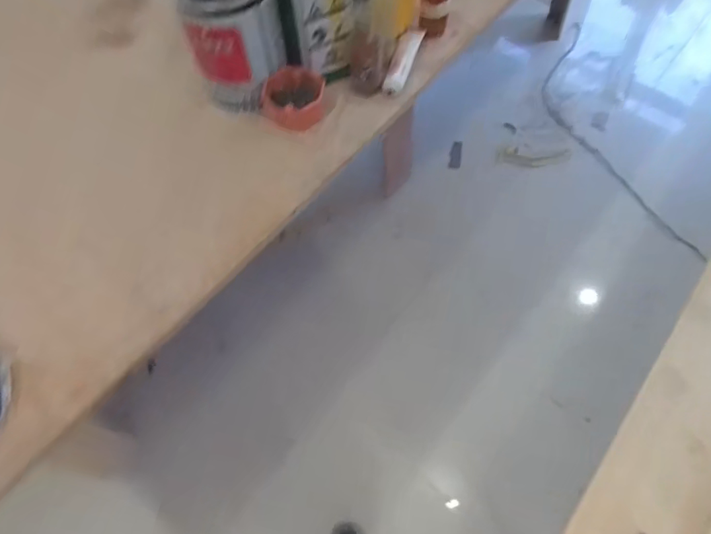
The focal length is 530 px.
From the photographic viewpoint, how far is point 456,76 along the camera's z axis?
1.967 metres

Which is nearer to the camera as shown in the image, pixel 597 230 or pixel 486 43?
pixel 597 230

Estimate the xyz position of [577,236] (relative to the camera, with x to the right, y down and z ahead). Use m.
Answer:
(0.678, -0.092, 1.611)

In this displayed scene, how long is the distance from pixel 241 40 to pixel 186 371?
3.230ft

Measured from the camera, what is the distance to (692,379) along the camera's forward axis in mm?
607

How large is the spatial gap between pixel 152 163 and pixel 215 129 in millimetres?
119

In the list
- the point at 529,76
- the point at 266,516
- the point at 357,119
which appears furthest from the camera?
the point at 529,76

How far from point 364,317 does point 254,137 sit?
84.7cm

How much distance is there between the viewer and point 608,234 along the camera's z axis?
1720mm

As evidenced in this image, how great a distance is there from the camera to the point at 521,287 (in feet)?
5.264

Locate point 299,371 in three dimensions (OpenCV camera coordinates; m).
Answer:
(-0.166, 0.308, 1.555)

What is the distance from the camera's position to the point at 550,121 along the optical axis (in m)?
1.845

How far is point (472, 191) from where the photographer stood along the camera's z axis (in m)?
1.727

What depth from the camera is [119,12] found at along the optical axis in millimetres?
1103

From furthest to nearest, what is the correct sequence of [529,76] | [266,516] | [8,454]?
[529,76] → [266,516] → [8,454]

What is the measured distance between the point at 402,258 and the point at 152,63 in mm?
991

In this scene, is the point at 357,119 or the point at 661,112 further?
the point at 661,112

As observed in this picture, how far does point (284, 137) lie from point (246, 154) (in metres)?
0.072

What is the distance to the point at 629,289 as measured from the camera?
5.274 feet

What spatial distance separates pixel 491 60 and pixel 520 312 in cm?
102.6

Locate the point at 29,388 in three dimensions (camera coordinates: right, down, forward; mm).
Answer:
(-437, 163, 707)

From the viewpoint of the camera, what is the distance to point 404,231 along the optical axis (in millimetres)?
1723

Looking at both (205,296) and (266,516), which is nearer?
(205,296)
